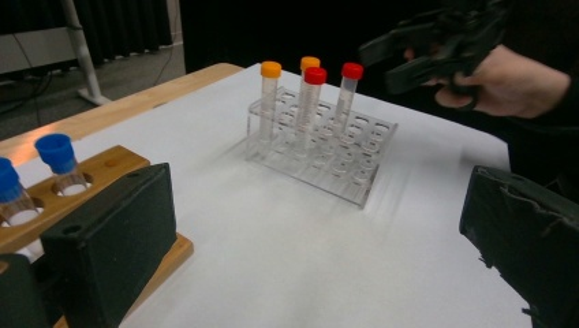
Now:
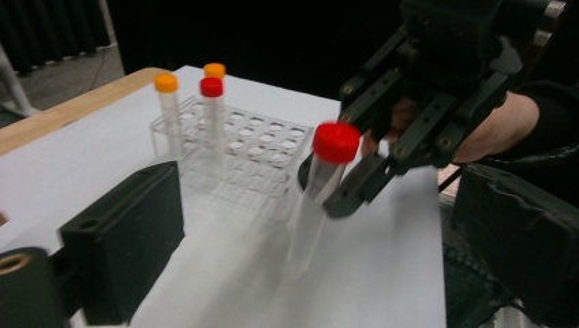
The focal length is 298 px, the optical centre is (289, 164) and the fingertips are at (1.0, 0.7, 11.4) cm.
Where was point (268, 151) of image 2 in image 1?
[356, 139]
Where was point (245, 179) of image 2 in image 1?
[330, 164]
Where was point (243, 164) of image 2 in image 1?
[331, 150]
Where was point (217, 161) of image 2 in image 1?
[305, 145]
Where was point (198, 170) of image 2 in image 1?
[284, 152]
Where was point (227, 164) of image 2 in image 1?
[314, 149]
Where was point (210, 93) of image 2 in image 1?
[314, 81]
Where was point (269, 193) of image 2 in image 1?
[352, 179]
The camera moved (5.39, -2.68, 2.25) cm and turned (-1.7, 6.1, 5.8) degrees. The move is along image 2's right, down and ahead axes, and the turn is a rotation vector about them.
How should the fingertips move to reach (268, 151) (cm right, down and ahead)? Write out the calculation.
Same point in image 1: (356, 139)
Lens distortion: small
Corrected for the turn = (356, 139) rotated by (1.7, -6.1, -5.8) degrees = (320, 126)
Parallax in x = 320 - 268 = 52 px
Pixels from centre = 320 - 289 = 31 px
Depth = (focal length * move right - pixels from centre * move ahead) / parallax = (298 * 5.39 - 31 * 2.25) / 52 = (1606.22 - 69.75) / 52 = 1536.47 / 52 = 29.5 cm
Right of the camera = (x - centre x) * depth / focal length = (268 - 289) * 29.5 / 298 = -2.1 cm
Down from the camera = (y - centre y) * depth / focal length = (151 - 164) * 29.5 / 298 = -1.3 cm
From the fingertips = (right, down, depth) - fingertips = (-2.1, -1.3, 29.5) - (1.0, 0.7, 11.4) = (-3.1, -2.0, 18.1) cm
Between the fingers? no
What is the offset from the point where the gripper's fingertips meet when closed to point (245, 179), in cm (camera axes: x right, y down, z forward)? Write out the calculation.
Same point in image 1: (330, 164)
Lens distortion: small
Corrected for the turn = (330, 164) rotated by (1.7, -6.1, -5.8) degrees = (297, 153)
Parallax in x = 297 - 245 = 52 px
Pixels from centre = 297 - 289 = 8 px
Depth = (focal length * move right - pixels from centre * move ahead) / parallax = (298 * 5.39 - 8 * 2.25) / 52 = (1606.22 - 18) / 52 = 1588.22 / 52 = 30.5 cm
Right of the camera = (x - centre x) * depth / focal length = (245 - 289) * 30.5 / 298 = -4.5 cm
Down from the camera = (y - centre y) * depth / focal length = (179 - 164) * 30.5 / 298 = 1.5 cm
From the fingertips = (right, down, depth) - fingertips = (-4.5, 1.5, 30.5) - (1.0, 0.7, 11.4) = (-5.5, 0.8, 19.1) cm
Between the fingers? no
